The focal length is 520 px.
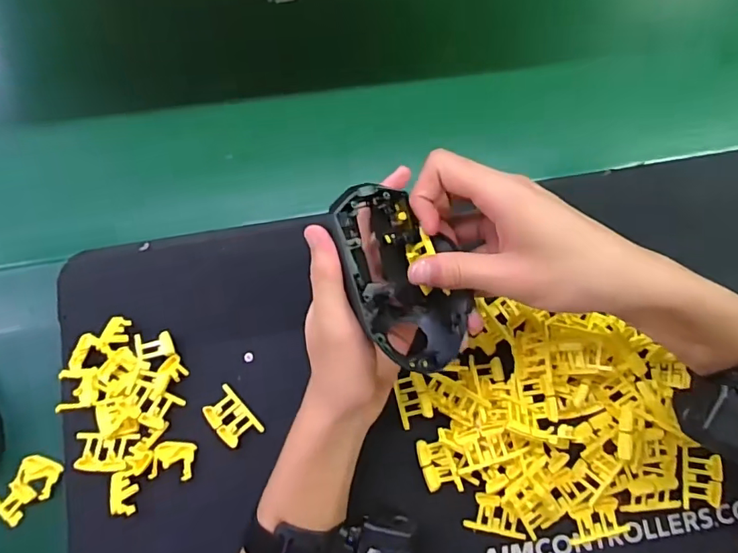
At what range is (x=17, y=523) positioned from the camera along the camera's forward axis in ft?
1.290

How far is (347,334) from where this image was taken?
300 mm

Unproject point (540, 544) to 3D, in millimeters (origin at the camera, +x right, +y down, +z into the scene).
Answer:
(125, 194, 367)

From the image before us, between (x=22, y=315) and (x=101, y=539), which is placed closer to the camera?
(x=101, y=539)

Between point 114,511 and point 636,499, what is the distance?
0.373 m

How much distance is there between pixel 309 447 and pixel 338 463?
0.023 meters

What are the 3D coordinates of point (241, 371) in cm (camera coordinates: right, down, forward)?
(-9.7, 7.3, 40.5)

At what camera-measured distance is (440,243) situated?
319mm

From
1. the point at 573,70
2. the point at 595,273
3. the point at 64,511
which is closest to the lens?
the point at 595,273

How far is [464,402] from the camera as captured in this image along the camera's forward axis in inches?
14.46

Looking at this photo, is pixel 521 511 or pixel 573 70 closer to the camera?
pixel 521 511

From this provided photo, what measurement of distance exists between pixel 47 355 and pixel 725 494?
0.526m

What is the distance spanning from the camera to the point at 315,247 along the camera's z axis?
30.4 cm

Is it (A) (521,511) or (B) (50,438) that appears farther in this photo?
(B) (50,438)

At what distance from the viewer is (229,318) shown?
41.4 cm

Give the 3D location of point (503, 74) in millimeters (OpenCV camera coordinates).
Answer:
(181, -270, 682)

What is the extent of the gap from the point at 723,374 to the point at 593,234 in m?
0.125

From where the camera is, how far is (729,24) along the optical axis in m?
1.247

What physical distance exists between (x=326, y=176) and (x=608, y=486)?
61.7cm

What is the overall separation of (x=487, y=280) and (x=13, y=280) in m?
0.367

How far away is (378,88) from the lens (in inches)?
29.47

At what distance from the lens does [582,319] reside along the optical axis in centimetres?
38.5

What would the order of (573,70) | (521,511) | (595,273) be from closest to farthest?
(595,273) → (521,511) → (573,70)
